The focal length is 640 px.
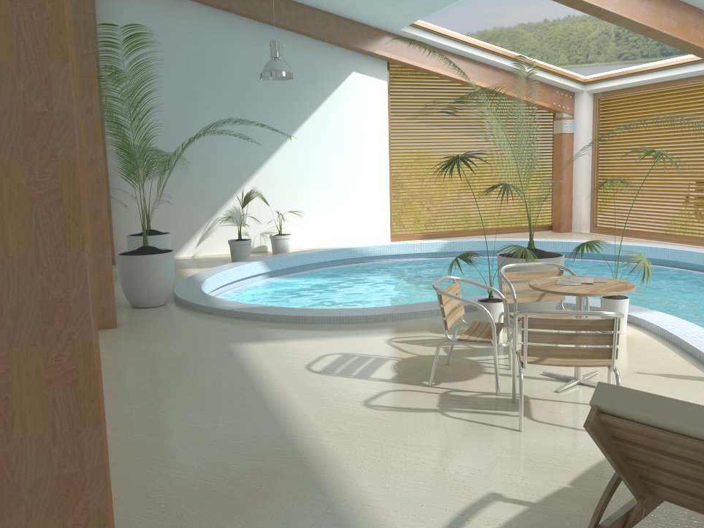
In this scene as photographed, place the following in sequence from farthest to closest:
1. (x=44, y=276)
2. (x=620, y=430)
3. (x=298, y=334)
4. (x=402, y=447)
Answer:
1. (x=298, y=334)
2. (x=402, y=447)
3. (x=620, y=430)
4. (x=44, y=276)

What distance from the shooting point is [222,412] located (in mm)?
4240

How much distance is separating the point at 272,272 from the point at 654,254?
6.61 metres

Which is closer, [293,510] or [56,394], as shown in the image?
[56,394]

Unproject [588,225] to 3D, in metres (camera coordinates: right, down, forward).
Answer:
(5.23, -0.84, 14.28)

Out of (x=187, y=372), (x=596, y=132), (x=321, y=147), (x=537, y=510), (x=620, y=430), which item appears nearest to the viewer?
(x=620, y=430)

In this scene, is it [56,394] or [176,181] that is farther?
[176,181]

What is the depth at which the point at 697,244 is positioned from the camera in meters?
11.7

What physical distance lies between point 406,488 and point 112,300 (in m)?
4.41

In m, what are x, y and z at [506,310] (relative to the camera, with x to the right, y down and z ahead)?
(1.18, 0.35, 4.92)

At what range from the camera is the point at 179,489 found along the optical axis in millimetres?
3232

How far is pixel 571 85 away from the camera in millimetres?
13661

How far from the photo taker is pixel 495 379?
443 centimetres

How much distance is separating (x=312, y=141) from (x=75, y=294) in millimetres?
11043

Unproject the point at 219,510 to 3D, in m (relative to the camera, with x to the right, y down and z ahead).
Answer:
(-0.62, 1.15, 3.02)

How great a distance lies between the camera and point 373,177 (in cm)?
1307

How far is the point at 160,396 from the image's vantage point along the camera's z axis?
459 centimetres

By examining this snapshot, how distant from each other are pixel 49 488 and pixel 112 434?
2.24m

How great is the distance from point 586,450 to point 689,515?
2.32 ft

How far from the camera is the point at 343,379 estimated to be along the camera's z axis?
4.85 metres

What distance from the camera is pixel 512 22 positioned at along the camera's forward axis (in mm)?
19050

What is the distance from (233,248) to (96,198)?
16.0ft

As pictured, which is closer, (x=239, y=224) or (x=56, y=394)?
(x=56, y=394)
